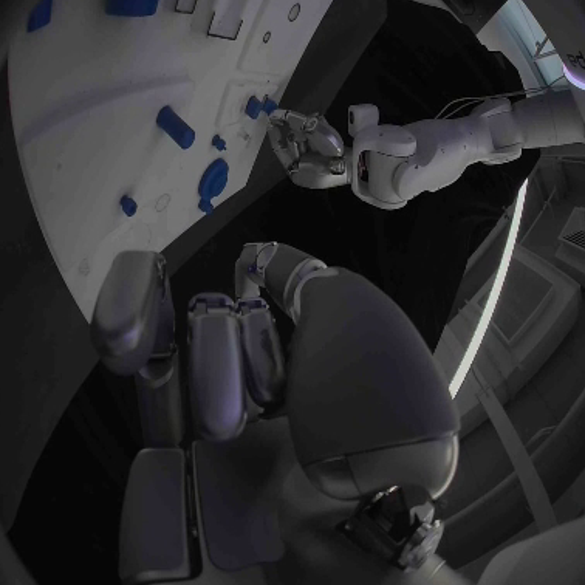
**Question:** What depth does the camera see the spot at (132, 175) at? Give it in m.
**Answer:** 0.144 metres

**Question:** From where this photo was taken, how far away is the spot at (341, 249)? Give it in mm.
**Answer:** 793 millimetres

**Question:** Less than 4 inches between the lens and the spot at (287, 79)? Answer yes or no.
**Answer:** no

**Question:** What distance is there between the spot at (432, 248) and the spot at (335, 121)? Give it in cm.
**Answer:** 64.9 centimetres

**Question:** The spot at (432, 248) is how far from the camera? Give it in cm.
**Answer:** 86.0 centimetres

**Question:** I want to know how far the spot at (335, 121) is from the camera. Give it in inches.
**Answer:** 26.5 inches

